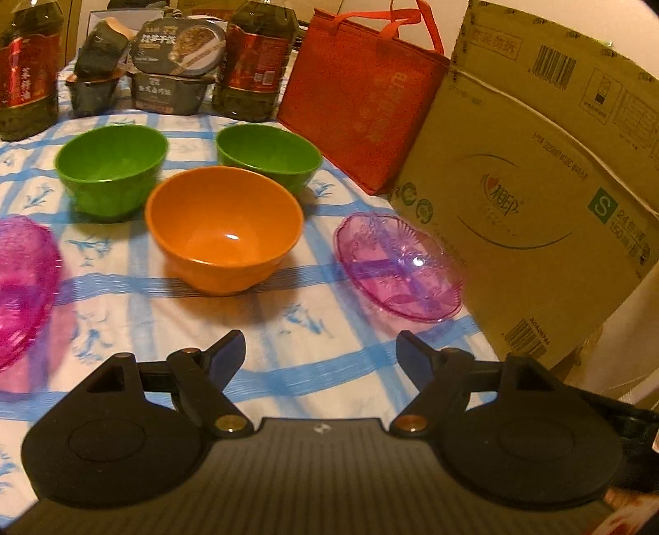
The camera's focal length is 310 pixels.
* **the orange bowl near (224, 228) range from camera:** 13.2 in
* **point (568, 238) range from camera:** 10.3 in
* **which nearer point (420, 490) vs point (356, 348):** point (420, 490)
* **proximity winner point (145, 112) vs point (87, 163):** point (87, 163)
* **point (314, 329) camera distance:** 12.0 in
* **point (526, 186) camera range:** 12.0 in
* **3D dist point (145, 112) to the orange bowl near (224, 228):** 16.9 in
